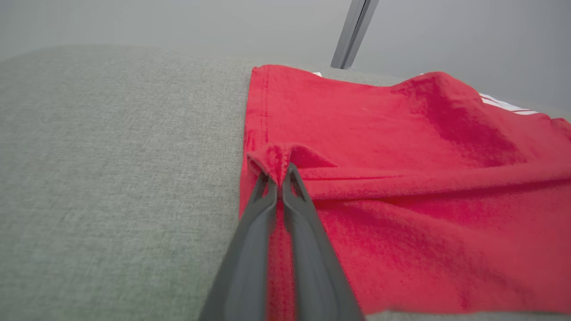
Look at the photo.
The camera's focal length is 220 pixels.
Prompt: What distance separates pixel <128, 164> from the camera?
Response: 5.1 inches

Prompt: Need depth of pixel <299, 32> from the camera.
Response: 20.3 inches

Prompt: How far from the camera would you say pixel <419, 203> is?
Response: 5.3 inches

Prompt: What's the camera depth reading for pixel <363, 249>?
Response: 4.4 inches

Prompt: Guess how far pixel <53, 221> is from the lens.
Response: 4.0 inches

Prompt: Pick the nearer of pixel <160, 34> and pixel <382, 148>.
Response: pixel <382, 148>

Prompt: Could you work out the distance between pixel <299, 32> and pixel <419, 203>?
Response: 19.7 inches

